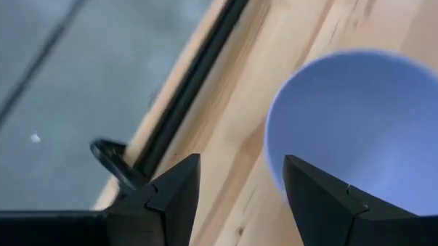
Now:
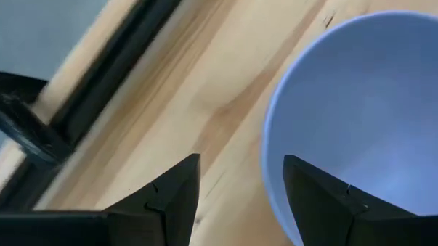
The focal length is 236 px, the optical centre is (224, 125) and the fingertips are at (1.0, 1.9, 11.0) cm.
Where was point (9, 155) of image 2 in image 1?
[111, 190]
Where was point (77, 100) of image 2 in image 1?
[148, 149]
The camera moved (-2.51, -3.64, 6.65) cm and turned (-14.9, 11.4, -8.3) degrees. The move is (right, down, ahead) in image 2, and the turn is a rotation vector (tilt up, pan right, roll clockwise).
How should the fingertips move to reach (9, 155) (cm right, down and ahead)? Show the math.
In image 1: (111, 190)
Lens distortion: small
Without the rotation = (111, 190) rotated by (14.9, -11.4, 8.3) degrees = (46, 109)
Disparity in y = 109 − 155 = -46 px
Pixels from centre = 109 − 125 = -16 px
Depth = (focal length × move down − pixels from centre × move ahead) / disparity = (236 × (-3.64) − (-16) × 6.65) / (-46) = (-859.04 − (-106.4)) / (-46) = -752.64 / (-46) = 16.4 cm
Right of the camera ≈ -15.1 cm
Down from the camera ≈ 2.1 cm
Offset = (right, down, depth) − fingertips = (-15.1, 2.1, 16.4) − (1.0, 1.9, 11.0) = (-16.1, 0.2, 5.4) cm
Would closing now pinch that exact spot? no
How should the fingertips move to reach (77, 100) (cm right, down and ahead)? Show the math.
In image 1: (148, 149)
Lens distortion: small
Without the rotation = (148, 149) rotated by (14.9, -11.4, 8.3) degrees = (92, 70)
Disparity in y = 70 − 100 = -30 px
Pixels from centre = 70 − 125 = -55 px
Depth = (focal length × move down − pixels from centre × move ahead) / disparity = (236 × (-3.64) − (-55) × 6.65) / (-30) = (-859.04 − (-365.75)) / (-30) = -493.29 / (-30) = 16.4 cm
Right of the camera = (x − centre x) × depth / focal length = (77 − 224) × 16.4 / 236 = -10.2 cm
Down from the camera = (y − centre y) × depth / focal length = (100 − 125) × 16.4 / 236 = -1.7 cm
Offset = (right, down, depth) − fingertips = (-10.2, -1.7, 16.4) − (1.0, 1.9, 11.0) = (-11.2, -3.6, 5.4) cm
Would closing now pinch that exact spot? no
